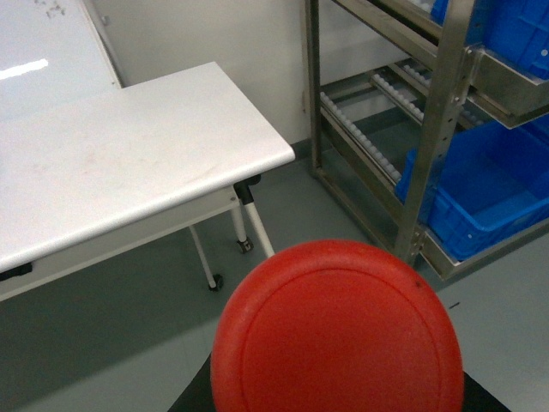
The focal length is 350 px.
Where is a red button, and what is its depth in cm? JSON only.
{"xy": [336, 330], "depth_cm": 7.1}
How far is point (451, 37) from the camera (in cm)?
64.8
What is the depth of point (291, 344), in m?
0.071
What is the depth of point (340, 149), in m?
1.359
